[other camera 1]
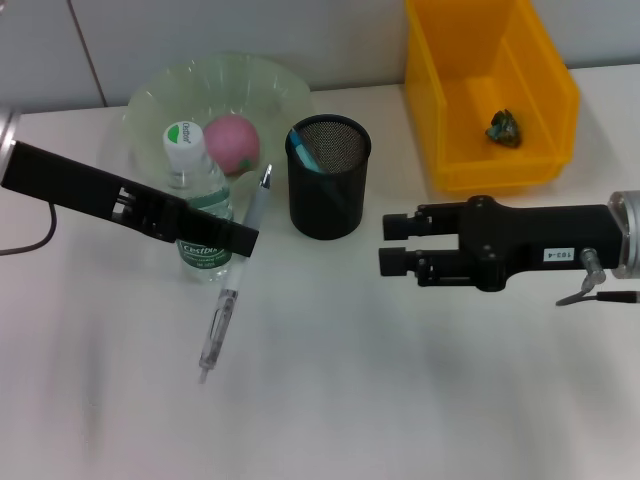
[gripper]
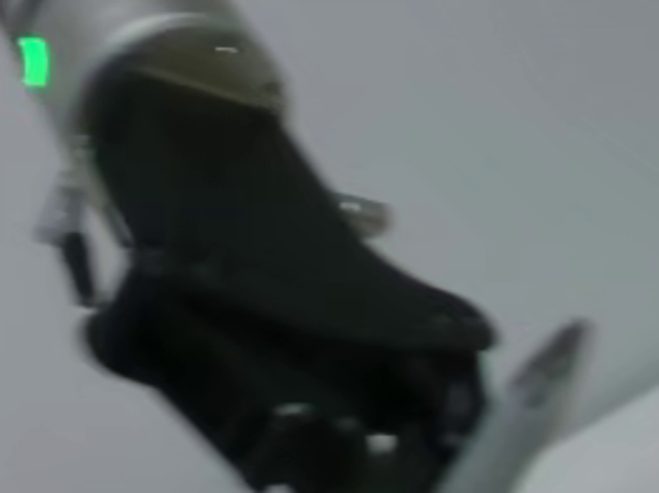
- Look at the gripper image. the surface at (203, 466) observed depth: 843 mm
